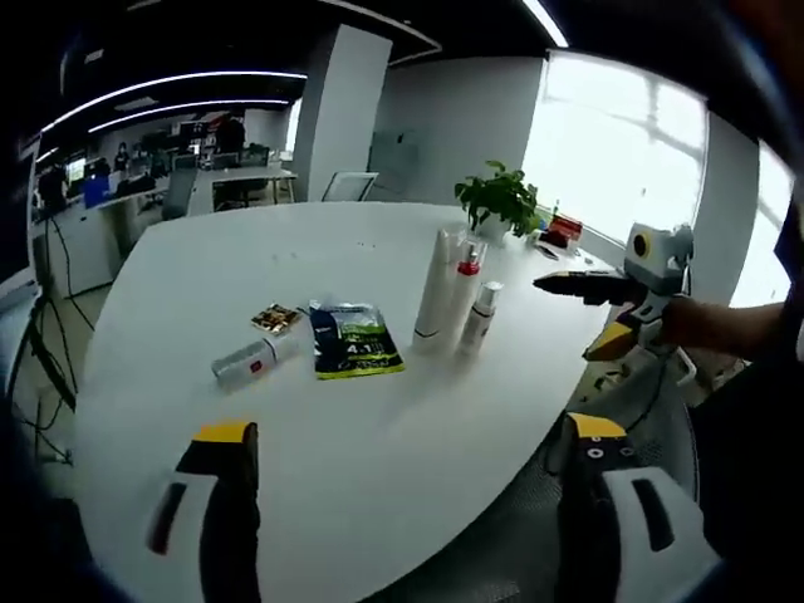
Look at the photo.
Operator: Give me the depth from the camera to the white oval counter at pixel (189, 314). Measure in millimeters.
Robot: Around 336mm.
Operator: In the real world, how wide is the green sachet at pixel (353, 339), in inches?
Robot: Around 4.5in.
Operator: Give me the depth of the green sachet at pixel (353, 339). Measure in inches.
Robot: Around 14.8in.
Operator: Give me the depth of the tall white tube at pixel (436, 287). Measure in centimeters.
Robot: Around 33.1cm.
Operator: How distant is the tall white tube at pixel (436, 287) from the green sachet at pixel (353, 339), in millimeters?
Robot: Around 144mm.
